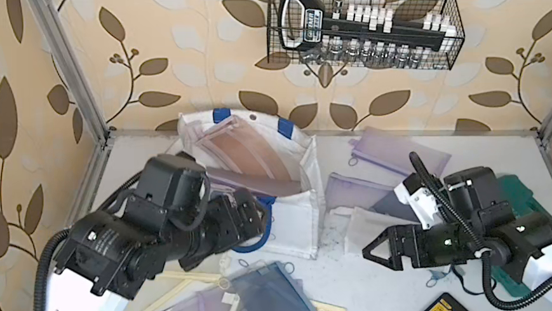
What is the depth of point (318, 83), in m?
1.149
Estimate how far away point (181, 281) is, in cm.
96.2
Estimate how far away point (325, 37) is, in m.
0.886
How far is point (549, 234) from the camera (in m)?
0.566
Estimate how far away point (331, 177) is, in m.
1.139
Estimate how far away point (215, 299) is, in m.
0.925
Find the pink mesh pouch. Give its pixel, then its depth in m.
(231, 136), 0.966 m
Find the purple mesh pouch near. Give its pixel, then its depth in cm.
(342, 189), 113.5 cm
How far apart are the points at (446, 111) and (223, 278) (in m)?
0.710
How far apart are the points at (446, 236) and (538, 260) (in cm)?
15.4
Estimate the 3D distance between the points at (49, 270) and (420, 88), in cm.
96.0
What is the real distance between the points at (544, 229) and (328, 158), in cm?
68.0
